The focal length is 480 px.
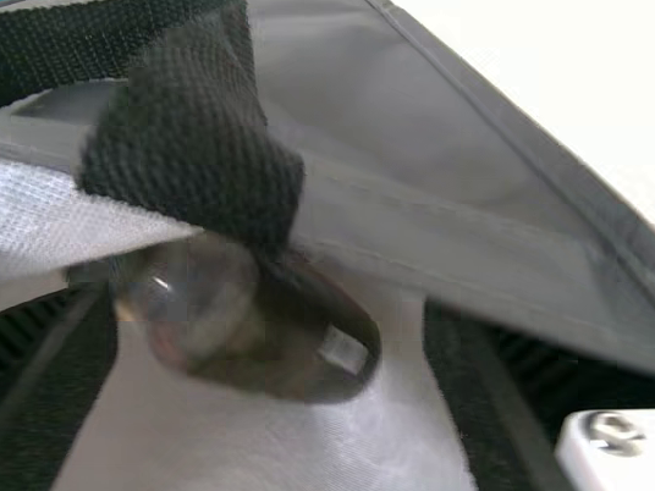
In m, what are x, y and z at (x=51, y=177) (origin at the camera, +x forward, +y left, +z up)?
(0.083, 0.049, 0.012)

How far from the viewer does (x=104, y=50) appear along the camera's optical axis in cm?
13.4

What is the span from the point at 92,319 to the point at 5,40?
3.16 inches

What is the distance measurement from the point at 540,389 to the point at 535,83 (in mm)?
310

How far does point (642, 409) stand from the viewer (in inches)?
2.86

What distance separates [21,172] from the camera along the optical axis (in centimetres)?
8.1

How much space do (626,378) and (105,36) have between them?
5.76 inches

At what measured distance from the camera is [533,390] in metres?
0.079

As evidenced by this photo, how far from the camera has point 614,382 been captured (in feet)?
0.258

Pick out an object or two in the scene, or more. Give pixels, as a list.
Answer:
- dark bottle (304, 342)
- black strap (196, 154)

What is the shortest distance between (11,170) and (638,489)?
0.343 ft

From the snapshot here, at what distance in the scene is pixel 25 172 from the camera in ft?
0.267

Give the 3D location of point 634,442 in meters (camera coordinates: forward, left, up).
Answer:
(0.064, -0.040, -0.026)

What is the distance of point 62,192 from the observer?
86 millimetres

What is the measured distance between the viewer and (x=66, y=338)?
88mm
